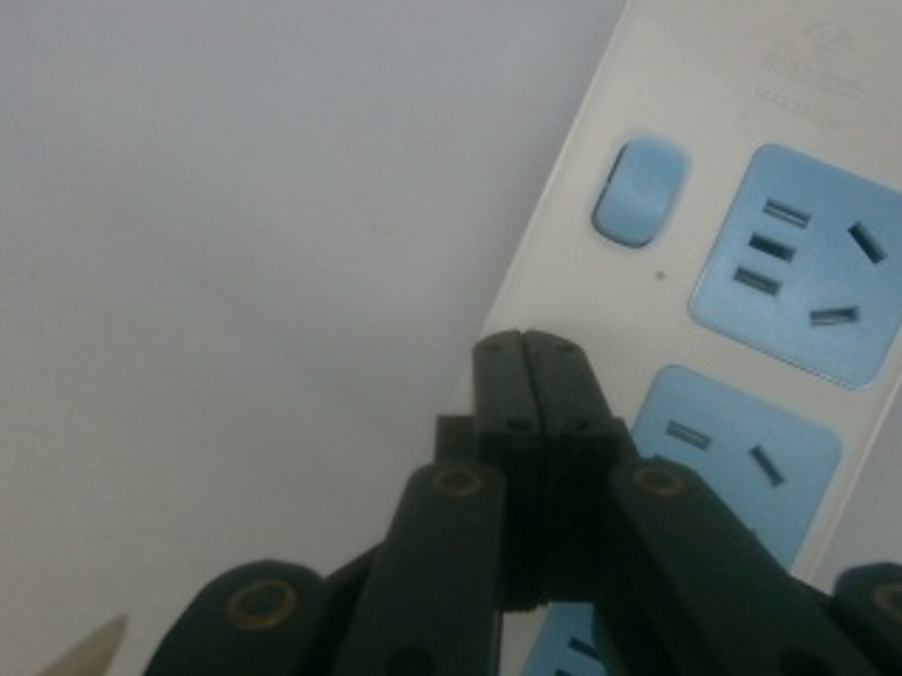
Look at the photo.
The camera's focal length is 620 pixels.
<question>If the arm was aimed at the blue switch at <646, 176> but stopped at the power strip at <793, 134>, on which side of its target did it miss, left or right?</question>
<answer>right</answer>
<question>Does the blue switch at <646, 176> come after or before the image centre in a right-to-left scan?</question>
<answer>before</answer>
